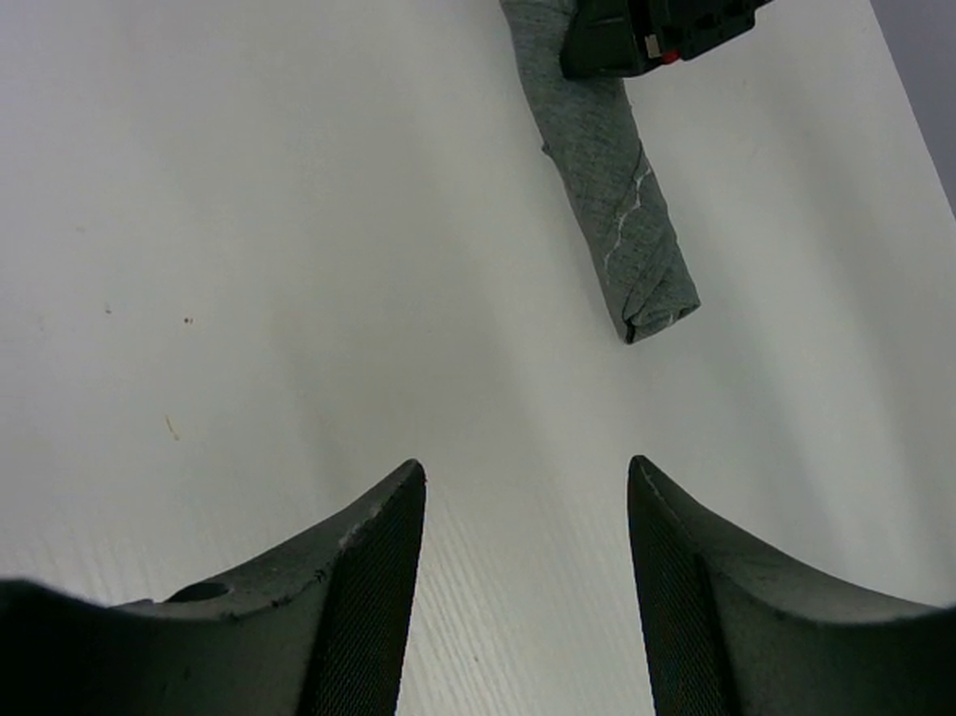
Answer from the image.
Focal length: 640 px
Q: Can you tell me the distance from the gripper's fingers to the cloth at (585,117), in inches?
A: 10.0 inches
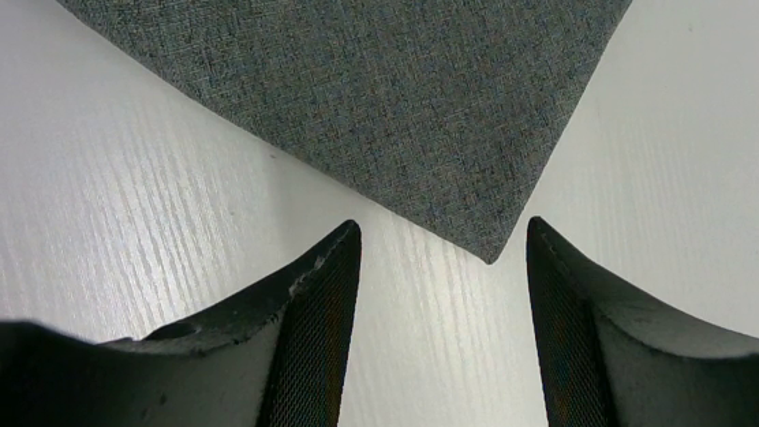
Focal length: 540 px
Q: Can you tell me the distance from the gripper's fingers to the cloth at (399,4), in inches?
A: 4.2 inches
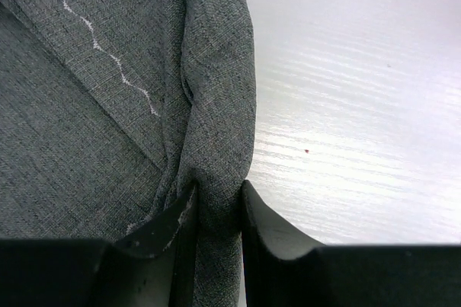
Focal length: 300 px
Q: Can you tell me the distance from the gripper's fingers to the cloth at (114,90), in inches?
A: 3.1 inches
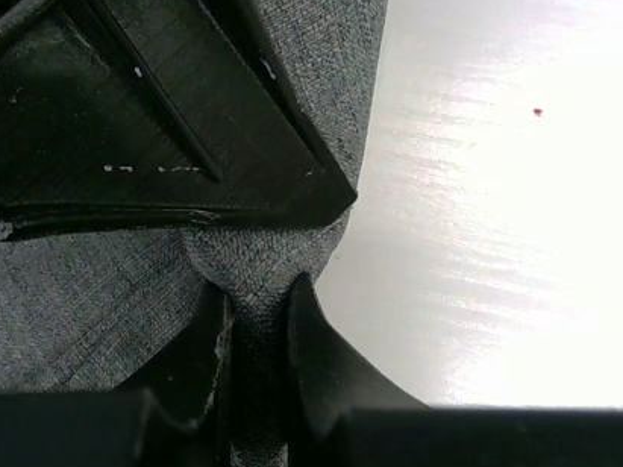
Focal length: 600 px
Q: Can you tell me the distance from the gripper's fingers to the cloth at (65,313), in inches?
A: 2.6 inches
